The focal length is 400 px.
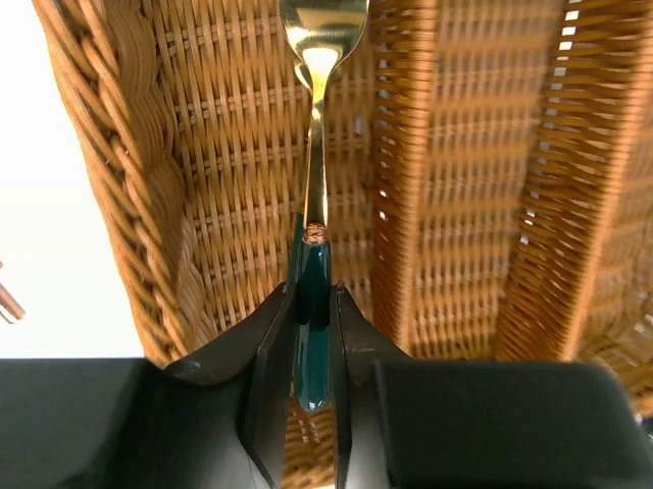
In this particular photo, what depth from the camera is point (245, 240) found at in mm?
192

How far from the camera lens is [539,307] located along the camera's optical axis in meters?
0.213

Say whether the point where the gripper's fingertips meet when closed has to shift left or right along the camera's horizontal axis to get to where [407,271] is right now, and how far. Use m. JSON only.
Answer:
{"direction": "right", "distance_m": 0.038}

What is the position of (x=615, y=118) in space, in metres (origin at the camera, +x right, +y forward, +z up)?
(0.113, 0.154, 0.050)

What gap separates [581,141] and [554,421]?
181 millimetres

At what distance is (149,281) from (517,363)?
12.9cm

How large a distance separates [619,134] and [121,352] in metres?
0.254

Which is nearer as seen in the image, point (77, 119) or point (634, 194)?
point (77, 119)

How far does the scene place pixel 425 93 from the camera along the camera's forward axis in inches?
5.02

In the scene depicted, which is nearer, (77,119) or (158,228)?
(77,119)

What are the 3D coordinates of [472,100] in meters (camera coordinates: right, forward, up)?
(0.068, 0.185, 0.069)

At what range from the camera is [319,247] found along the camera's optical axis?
0.144 metres

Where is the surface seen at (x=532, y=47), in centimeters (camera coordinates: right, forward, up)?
(9.2, 17.8, 9.0)

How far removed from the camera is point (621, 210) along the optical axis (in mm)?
229

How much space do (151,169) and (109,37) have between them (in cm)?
4.2

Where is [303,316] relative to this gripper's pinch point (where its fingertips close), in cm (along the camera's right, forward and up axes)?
(-0.2, -0.2, -0.8)

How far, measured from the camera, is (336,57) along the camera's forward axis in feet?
0.485

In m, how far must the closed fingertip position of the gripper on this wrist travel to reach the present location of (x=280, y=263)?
0.056

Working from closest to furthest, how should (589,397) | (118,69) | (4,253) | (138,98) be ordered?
1. (589,397)
2. (118,69)
3. (138,98)
4. (4,253)

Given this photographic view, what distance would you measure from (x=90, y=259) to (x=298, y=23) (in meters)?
0.141

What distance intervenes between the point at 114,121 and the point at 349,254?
0.125m

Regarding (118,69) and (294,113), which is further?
(294,113)

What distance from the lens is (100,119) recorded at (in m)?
0.113

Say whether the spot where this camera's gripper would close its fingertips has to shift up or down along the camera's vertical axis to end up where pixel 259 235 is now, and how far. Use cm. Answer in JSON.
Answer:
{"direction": "up", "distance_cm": 2.3}

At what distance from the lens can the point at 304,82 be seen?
154mm

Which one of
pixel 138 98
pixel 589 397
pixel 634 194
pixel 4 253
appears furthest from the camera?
pixel 634 194

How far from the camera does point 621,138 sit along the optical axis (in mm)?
153
